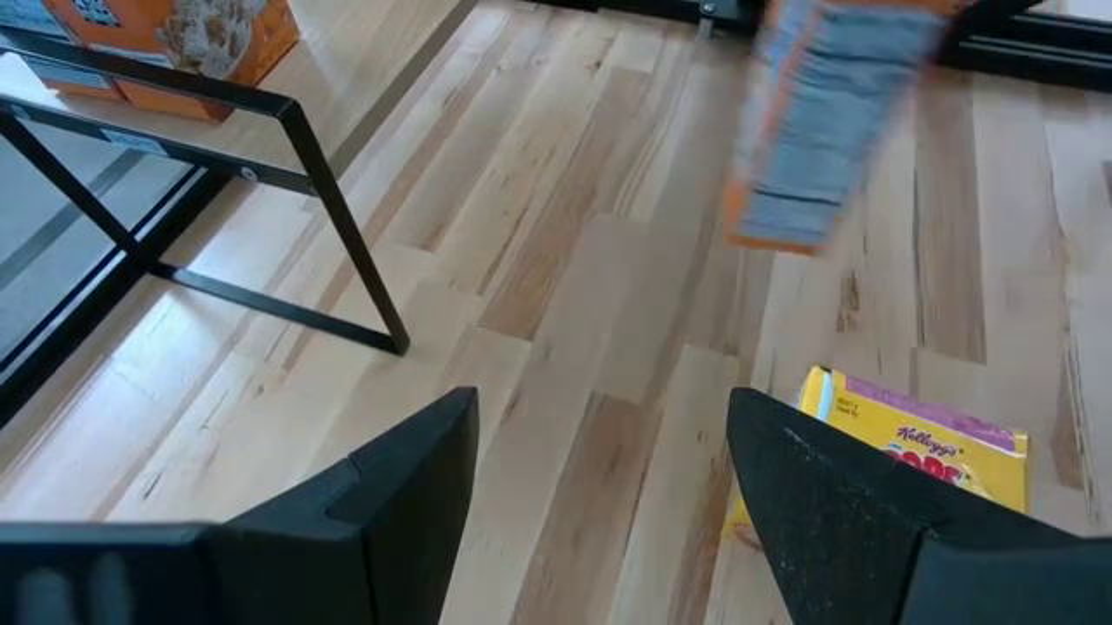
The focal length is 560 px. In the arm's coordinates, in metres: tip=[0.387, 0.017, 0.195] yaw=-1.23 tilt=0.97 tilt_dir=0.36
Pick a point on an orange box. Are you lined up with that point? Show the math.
Orange box: at (226, 40)
Spot straight below the gripper: (593, 598)
Error right in the image ≈ -0.153 m
Error up in the image ≈ 0.185 m
Image right, in the arm's axes = (cos(yaw), sin(yaw)) = (cos(-1.23), sin(-1.23)) = (0.334, -0.942)
Image up, in the arm's axes = (-sin(yaw), cos(yaw)) = (0.942, 0.334)
Move = error right × image right + error up × image up = -0.153 × (0.334, -0.942) + 0.185 × (0.942, 0.334) = (0.123, 0.206) m
Target = tip + move = (0.387, 0.017) + (0.123, 0.206) = (0.510, 0.223) m
Length of the move = √(0.123² + 0.206²) = 0.240 m
Lined up (within 0.02 m)? 0.240 ≥ 0.02, so no
